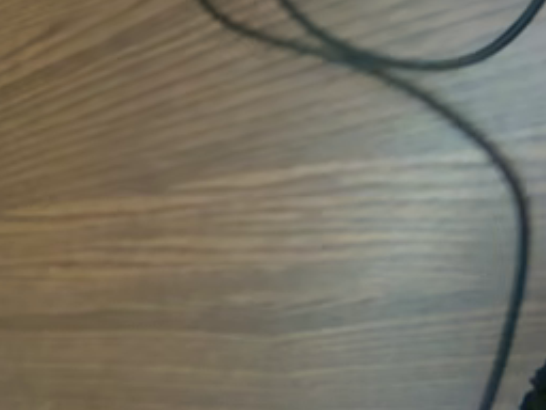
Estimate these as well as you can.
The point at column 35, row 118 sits 451 mm from the camera.
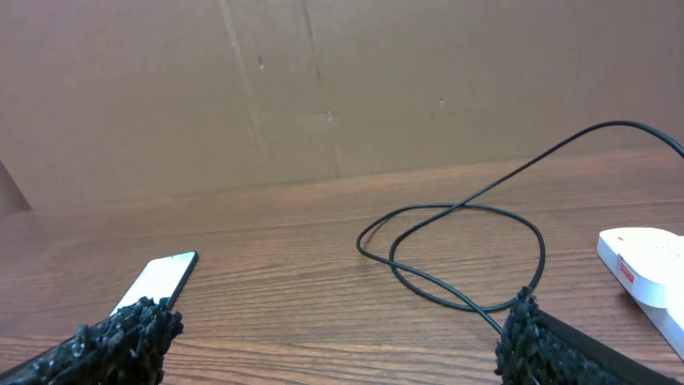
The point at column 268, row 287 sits 409 mm from the camera.
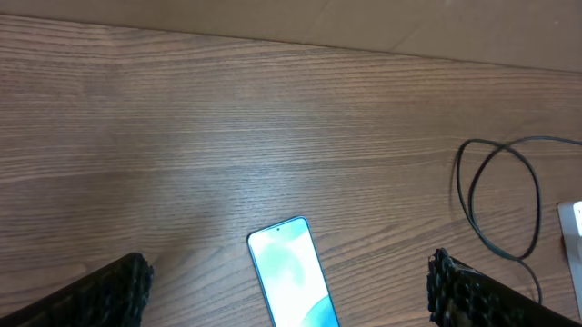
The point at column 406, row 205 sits 423 mm from the camera.
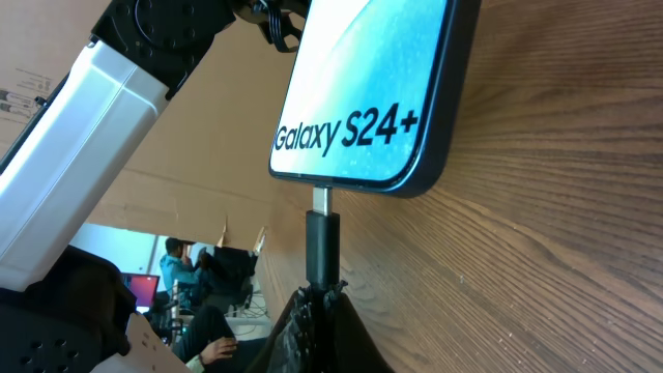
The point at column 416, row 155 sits 61 mm from the camera.
